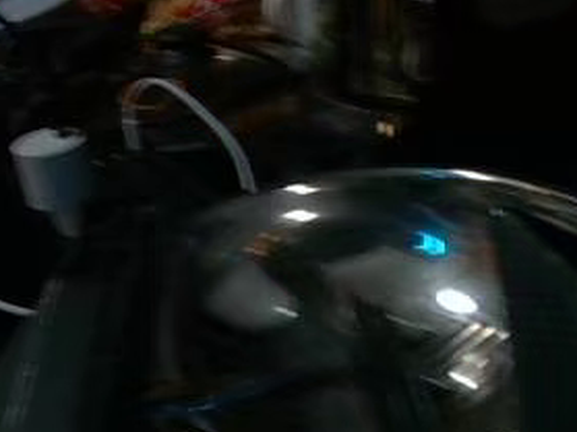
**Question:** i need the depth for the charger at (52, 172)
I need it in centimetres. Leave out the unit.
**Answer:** 40.4

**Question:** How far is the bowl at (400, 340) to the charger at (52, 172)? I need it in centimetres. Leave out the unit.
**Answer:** 21.1

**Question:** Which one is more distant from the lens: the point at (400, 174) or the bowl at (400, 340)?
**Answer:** point at (400, 174)

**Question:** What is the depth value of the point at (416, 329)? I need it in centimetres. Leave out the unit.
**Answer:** 26.8

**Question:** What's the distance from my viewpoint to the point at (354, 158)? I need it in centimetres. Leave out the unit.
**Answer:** 47.8

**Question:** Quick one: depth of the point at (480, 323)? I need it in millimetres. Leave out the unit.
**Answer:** 257

